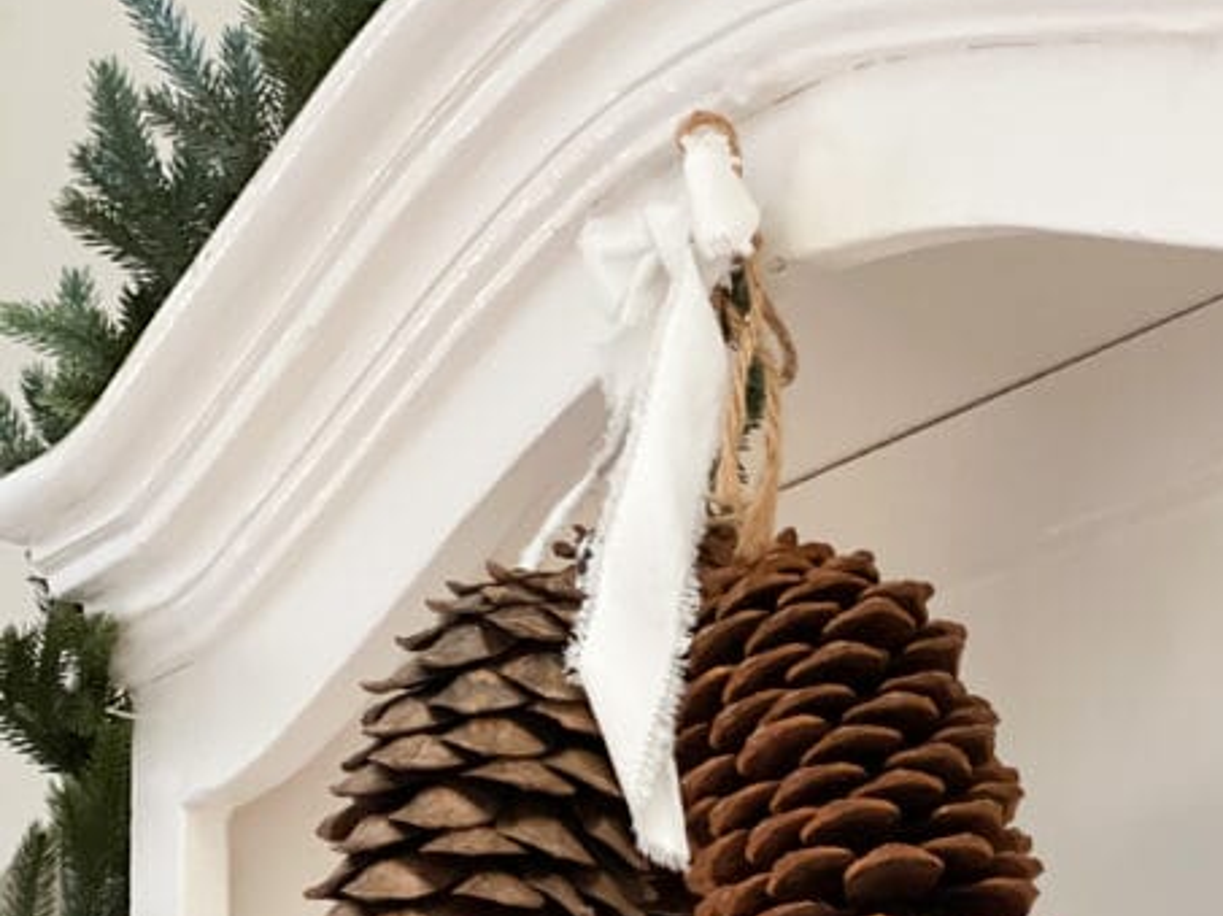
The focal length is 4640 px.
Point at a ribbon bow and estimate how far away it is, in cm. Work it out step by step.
Pixel: (654, 463)
Opposite edges: (638, 841), (692, 117)
Size in pixels = √((692 − 638)² + (841 − 117)²) = 726 px
Physical size ≈ 22.9 cm
Distance = focal length × physical size ÷ size in pixels = 4640 × 22.9 ÷ 726 = 146.4 cm
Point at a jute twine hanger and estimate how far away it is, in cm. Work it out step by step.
Pixel: (746, 385)
Opposite edges: (730, 120), (757, 552)
Size in pixels = √((757 − 730)² + (552 − 120)²) = 433 px
Physical size ≈ 14.0 cm
Distance = focal length × physical size ÷ size in pixels = 4640 × 14.0 ÷ 433 = 150.0 cm
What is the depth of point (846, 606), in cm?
142.6
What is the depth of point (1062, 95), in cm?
136.4
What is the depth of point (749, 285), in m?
1.467
